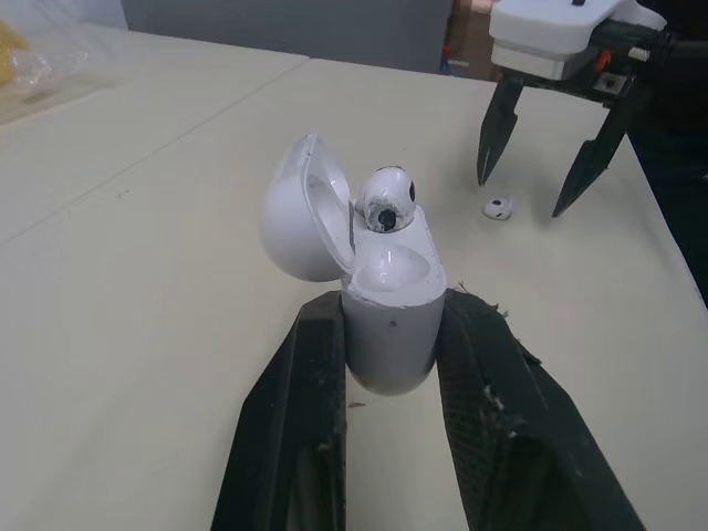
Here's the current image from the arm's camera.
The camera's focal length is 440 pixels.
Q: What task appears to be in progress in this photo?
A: Placing earbuds into their case
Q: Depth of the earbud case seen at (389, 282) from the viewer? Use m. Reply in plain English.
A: The earbud case seen at (389, 282) appears at a camera distance of 0.080 metres.
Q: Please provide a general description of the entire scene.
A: A dark two-fingered gripper in the foreground holds an open white case over a pale tabletop, with one earbud seated inside it. A second gripper with a white body and dark fingers is positioned at the upper right, near another earbud lying on the table. Part of a clear plastic bag with something yellow is visible at the upper left.
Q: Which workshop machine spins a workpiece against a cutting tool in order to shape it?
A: A lathe
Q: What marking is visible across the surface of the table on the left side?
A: A thin, straight line resembling a seam runs diagonally across the pale surface.
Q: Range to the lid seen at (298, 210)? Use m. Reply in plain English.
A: From the viewpoint of this photo, the lid seen at (298, 210) is 0.081 metres away.
